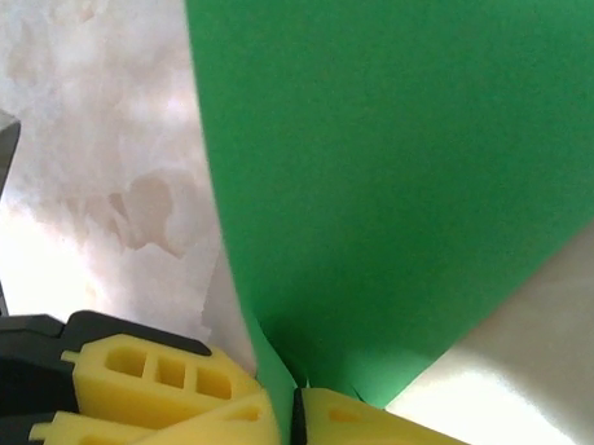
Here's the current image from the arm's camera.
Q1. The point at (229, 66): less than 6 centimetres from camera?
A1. No.

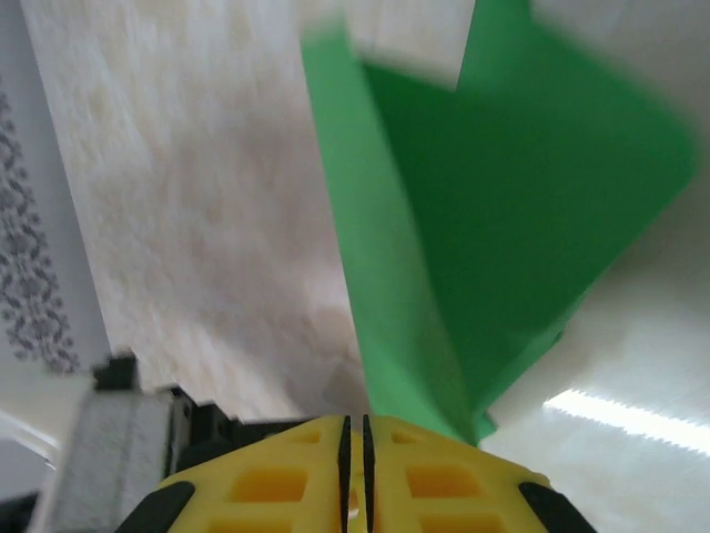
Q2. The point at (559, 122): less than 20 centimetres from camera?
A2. Yes.

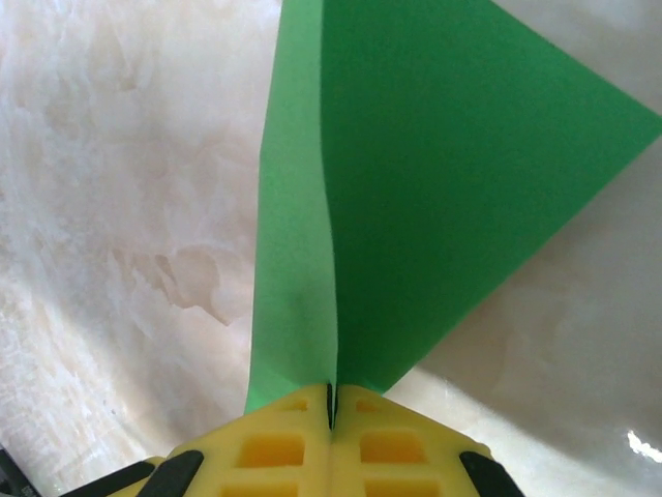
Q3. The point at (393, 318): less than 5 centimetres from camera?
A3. No.

